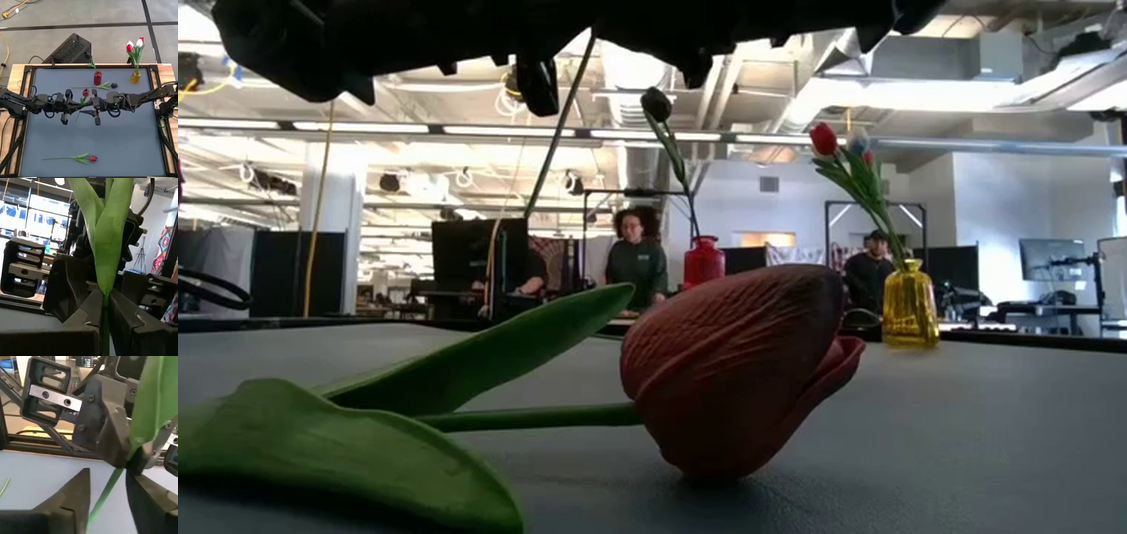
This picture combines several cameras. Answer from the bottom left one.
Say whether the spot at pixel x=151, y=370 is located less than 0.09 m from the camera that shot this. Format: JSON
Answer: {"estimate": true}
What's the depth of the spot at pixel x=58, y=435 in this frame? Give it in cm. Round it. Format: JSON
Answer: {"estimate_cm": 52}
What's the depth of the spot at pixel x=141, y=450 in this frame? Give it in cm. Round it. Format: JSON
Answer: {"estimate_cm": 8}
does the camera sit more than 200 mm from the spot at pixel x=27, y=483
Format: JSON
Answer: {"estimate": true}
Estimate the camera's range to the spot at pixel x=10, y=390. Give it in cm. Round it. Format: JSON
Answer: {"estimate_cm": 47}
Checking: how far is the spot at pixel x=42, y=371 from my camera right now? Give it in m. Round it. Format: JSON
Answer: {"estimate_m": 0.15}
